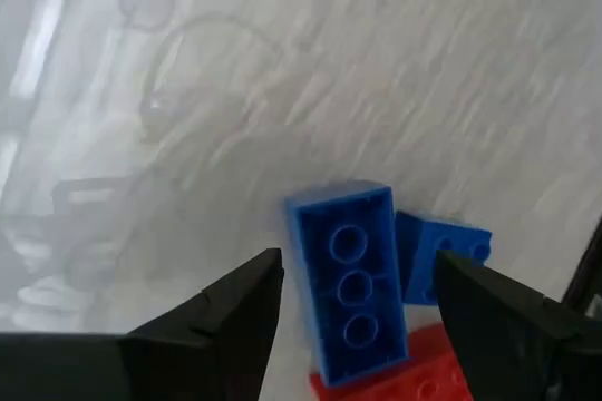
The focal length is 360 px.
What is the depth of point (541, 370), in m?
0.059
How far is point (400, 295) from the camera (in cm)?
12.4
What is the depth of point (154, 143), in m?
0.113
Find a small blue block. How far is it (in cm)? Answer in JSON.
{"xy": [339, 216], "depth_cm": 11.8}
